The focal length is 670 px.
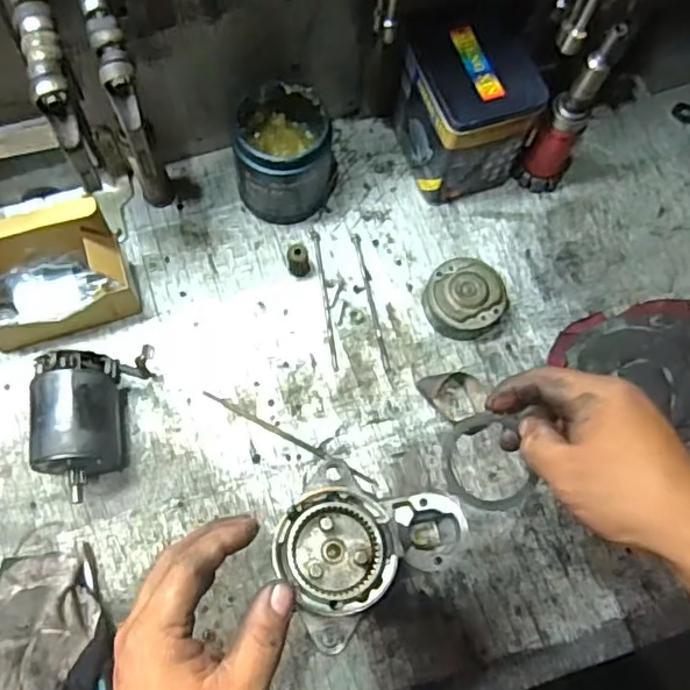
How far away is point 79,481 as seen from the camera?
54.1 cm

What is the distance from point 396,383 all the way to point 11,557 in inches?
14.87

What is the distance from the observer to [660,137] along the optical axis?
74.7 centimetres

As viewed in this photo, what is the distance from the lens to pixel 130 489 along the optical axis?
58.0cm

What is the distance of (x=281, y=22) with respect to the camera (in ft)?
1.908

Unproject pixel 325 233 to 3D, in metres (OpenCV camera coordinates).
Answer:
(-0.022, -0.111, 0.681)

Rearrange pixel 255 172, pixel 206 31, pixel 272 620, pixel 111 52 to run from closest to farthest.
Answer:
pixel 272 620 → pixel 111 52 → pixel 206 31 → pixel 255 172

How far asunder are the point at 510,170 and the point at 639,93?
186mm

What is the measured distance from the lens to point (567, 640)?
0.566 metres

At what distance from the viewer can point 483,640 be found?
560 mm

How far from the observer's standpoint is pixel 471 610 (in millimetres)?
567

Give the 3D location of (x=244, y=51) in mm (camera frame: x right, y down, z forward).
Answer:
(-90, -255, 597)

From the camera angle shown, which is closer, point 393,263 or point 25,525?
point 25,525

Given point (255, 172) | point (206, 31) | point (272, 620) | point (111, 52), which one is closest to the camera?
point (272, 620)

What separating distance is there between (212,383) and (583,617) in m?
0.389

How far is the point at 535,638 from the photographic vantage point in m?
0.563

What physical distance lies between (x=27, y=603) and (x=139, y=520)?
0.110 m

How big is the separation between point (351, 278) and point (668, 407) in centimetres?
31.9

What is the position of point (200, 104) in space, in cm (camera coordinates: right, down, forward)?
(-13.7, -22.4, 63.2)

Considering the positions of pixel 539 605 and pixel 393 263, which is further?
pixel 393 263

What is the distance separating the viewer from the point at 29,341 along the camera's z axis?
61.2 cm

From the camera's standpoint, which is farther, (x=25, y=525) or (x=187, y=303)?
(x=187, y=303)

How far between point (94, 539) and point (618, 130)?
26.44 inches
